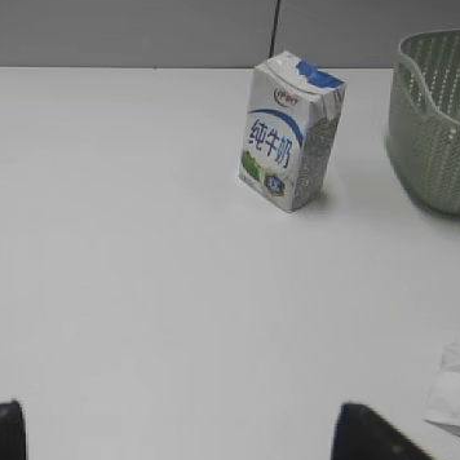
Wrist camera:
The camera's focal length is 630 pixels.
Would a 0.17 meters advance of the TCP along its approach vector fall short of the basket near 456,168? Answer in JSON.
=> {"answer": true}
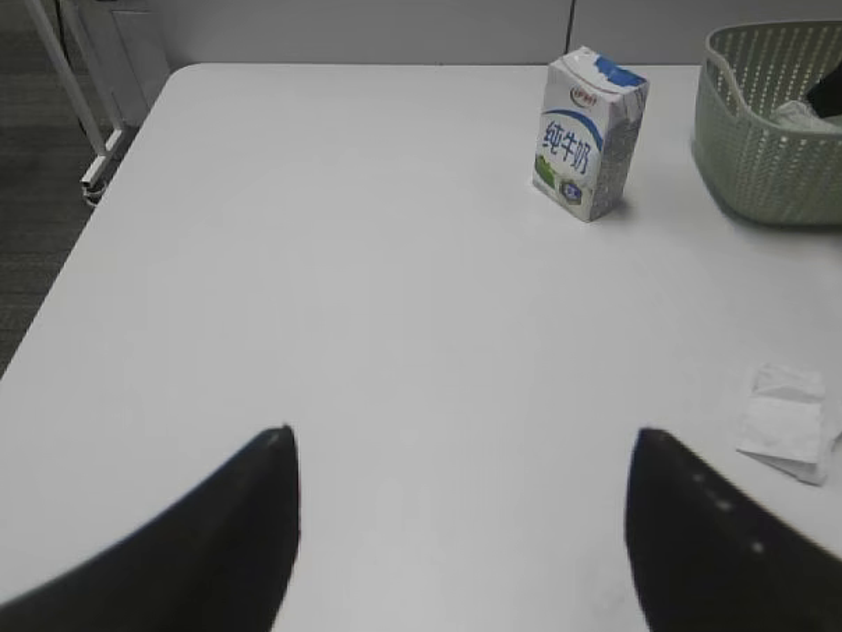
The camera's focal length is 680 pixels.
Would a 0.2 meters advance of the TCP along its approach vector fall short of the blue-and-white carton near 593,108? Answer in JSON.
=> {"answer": true}
